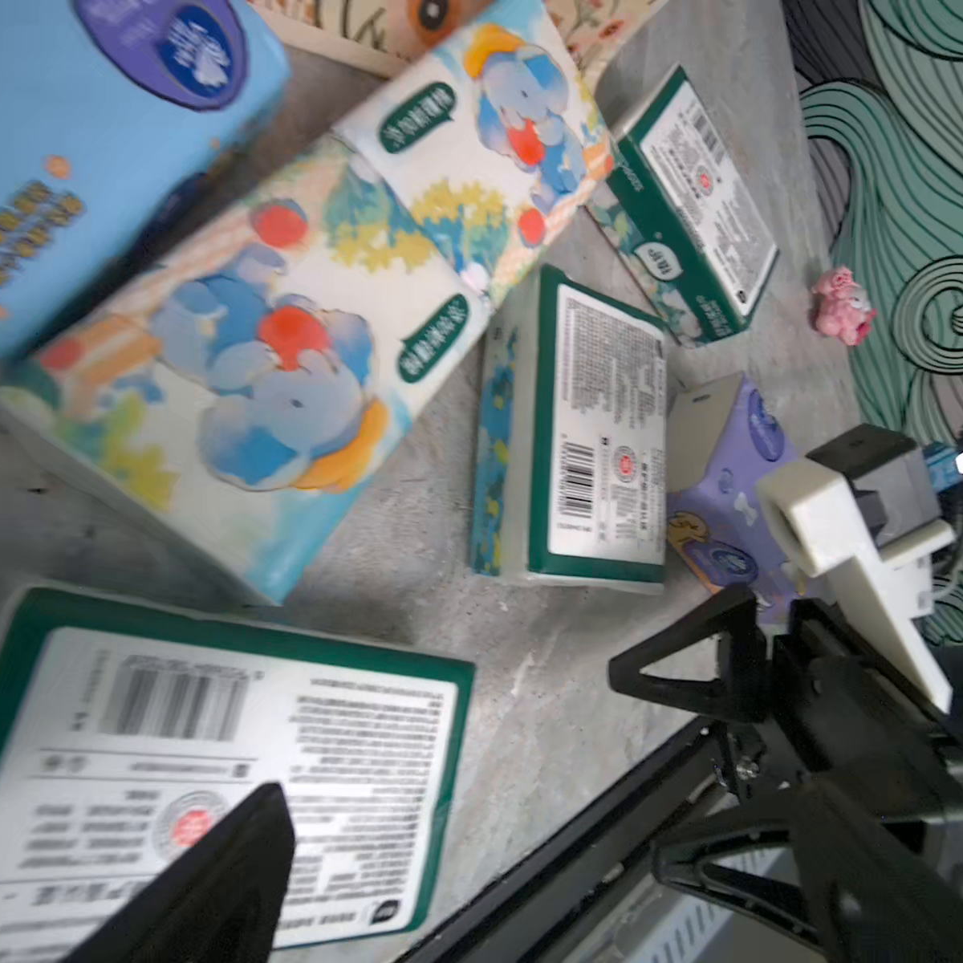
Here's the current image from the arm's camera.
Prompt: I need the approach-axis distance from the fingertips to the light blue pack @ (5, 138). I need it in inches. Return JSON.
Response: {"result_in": 4.2}

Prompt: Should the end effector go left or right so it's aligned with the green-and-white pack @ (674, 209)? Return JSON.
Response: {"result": "right"}

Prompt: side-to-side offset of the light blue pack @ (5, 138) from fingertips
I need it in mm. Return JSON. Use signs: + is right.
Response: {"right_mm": -143}

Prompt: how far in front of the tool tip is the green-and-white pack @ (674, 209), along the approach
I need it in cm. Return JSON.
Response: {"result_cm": 30.8}

